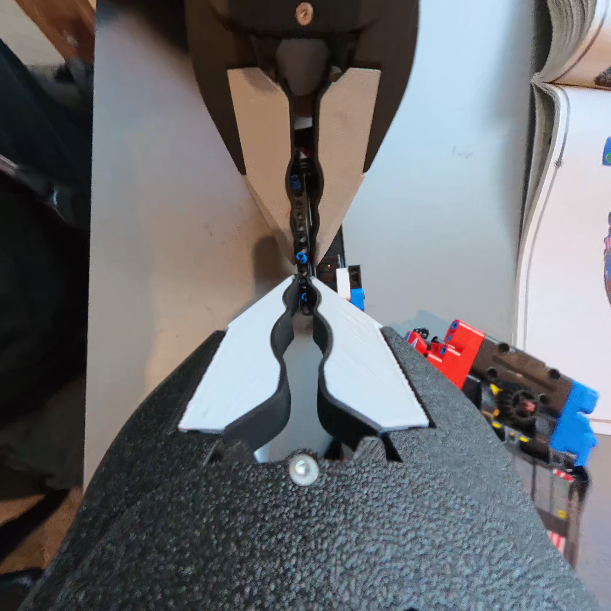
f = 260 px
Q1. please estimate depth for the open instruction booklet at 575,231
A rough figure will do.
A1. 0.19 m

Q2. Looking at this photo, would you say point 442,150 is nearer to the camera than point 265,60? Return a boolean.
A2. False

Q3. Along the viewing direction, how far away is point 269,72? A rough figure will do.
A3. 0.11 m

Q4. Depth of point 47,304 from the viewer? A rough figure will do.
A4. 0.19 m

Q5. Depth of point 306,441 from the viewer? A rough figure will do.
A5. 0.18 m

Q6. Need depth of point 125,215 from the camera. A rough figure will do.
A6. 0.18 m

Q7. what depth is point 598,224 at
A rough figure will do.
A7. 0.19 m

